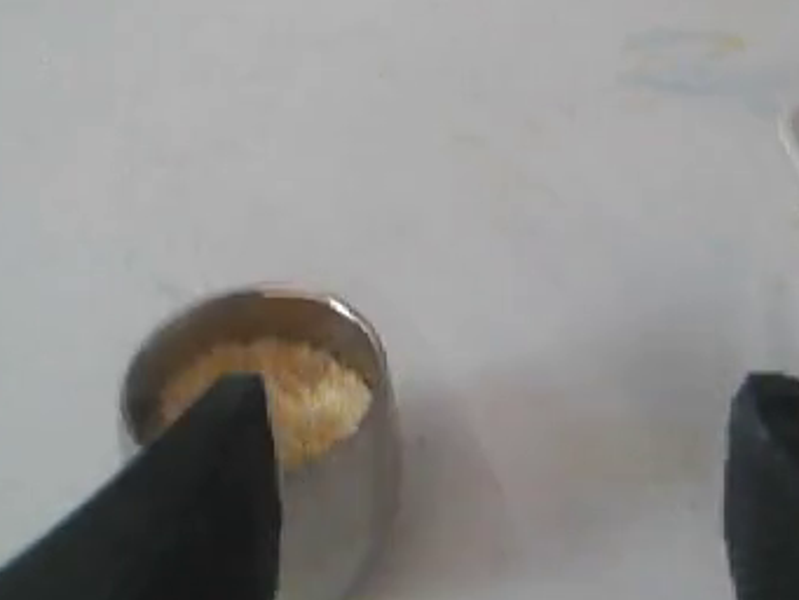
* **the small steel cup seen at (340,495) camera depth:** 0.283 metres
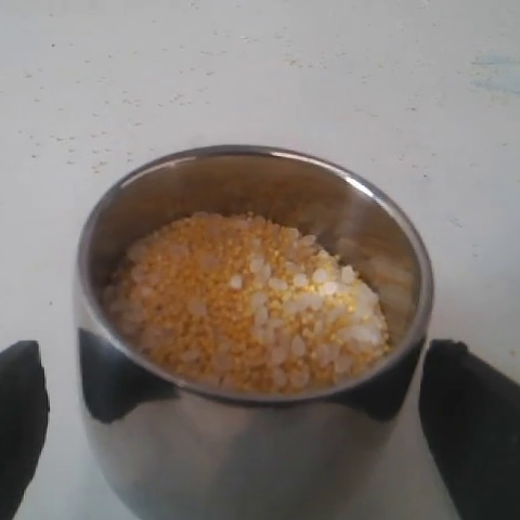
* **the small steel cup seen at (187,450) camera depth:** 0.089 metres
